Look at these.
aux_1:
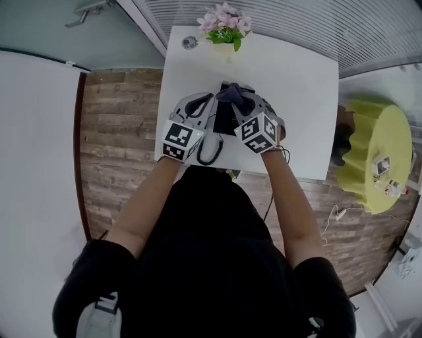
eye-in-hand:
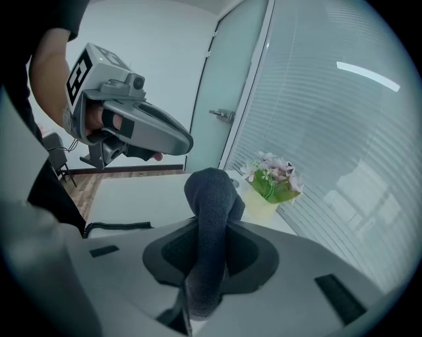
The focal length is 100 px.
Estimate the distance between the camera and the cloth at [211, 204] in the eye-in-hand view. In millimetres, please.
93 mm.
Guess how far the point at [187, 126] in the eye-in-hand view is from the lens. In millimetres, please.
1309 mm.
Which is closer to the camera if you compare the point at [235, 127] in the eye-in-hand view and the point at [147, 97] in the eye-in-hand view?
The point at [235, 127] in the eye-in-hand view.
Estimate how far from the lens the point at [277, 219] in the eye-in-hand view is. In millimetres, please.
304 mm.
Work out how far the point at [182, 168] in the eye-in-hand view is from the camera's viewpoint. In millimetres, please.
1649 mm.
